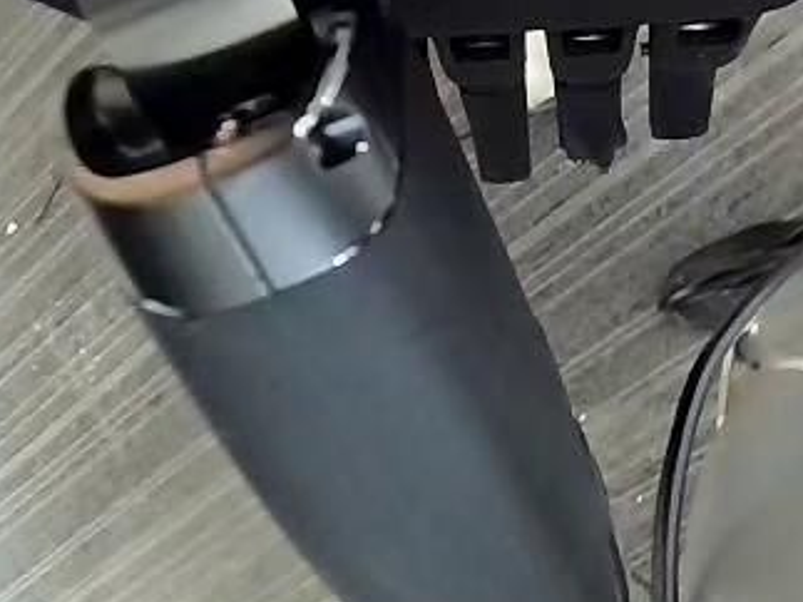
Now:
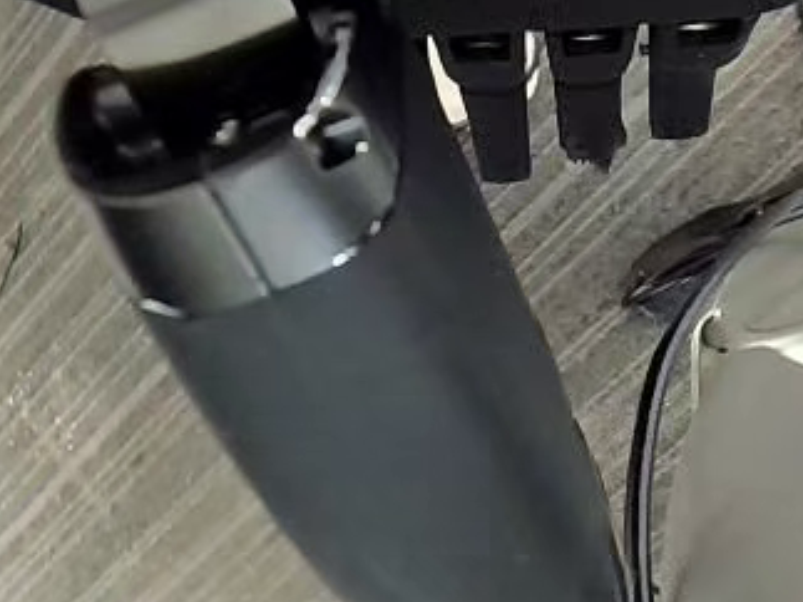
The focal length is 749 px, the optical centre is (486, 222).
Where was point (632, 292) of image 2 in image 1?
[670, 296]
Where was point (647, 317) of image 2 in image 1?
[680, 323]
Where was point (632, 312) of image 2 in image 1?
[666, 316]
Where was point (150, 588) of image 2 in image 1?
[153, 526]
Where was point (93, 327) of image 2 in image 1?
hidden
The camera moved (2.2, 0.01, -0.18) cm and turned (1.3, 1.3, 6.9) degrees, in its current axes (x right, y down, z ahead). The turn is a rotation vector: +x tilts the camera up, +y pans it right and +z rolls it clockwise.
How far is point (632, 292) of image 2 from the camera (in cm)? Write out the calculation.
In image 1: (670, 296)
Lens distortion: small
With the camera's turn undone = (670, 296) rotated by (-1.3, -1.3, -6.9) degrees = (661, 291)
Parallax in x = 661 − 632 = 29 px
Pixels from centre = 661 − 486 = 175 px
Depth = (focal length × move right − pixels from centre × move ahead) ÷ parallax = (749 × 2.2 − 175 × (-0.18)) ÷ 29 = (1647.8 − (-31.5)) ÷ 29 = 1679.3 ÷ 29 = 57.9 cm
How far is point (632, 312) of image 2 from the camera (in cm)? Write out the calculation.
In image 1: (666, 316)
Lens distortion: small
With the camera's turn undone = (666, 316) rotated by (-1.3, -1.3, -6.9) degrees = (660, 311)
Parallax in x = 660 − 632 = 28 px
Pixels from centre = 660 − 486 = 174 px
Depth = (focal length × move right − pixels from centre × move ahead) ÷ parallax = (749 × 2.2 − 174 × (-0.18)) ÷ 28 = (1647.8 − (-31.32)) ÷ 28 = 1679.12 ÷ 28 = 60.0 cm
